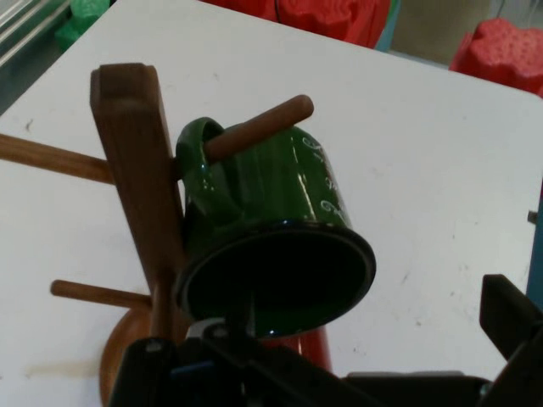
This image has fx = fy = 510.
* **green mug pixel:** (271, 230)
